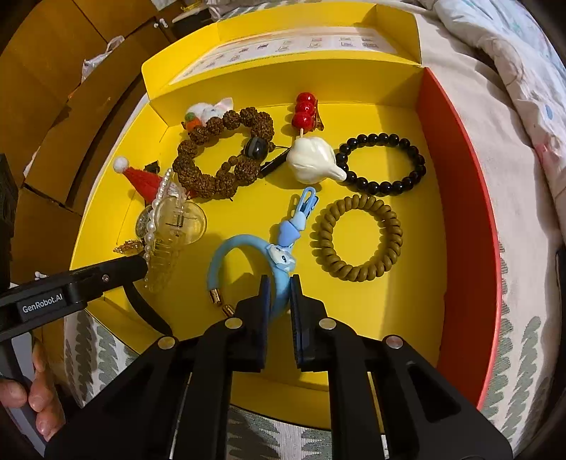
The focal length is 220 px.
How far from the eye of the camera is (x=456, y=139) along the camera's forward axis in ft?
0.331

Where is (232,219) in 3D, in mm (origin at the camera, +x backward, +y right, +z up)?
(-168, -37, 6)

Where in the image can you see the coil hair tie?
(356, 239)

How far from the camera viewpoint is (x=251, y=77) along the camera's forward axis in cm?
18.6

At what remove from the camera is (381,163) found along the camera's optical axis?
15.4 cm

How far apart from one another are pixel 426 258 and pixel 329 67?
0.182 meters

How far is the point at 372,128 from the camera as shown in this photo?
0.561 feet

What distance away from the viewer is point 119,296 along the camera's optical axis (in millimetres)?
176

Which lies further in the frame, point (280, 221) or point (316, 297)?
point (280, 221)

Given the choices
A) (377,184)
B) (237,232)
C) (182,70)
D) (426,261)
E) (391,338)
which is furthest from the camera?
(182,70)

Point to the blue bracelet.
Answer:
[248, 262]

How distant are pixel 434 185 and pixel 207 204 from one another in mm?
188

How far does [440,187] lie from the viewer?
13.2 centimetres

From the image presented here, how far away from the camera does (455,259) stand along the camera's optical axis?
4.07 inches

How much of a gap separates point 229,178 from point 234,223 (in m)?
0.035

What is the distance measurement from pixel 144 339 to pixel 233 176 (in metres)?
0.142

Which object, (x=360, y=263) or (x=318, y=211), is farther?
(x=318, y=211)

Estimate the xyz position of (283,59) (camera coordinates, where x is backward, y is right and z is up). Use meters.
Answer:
(-0.168, 0.004, 0.163)

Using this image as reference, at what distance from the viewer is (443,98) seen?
0.354ft
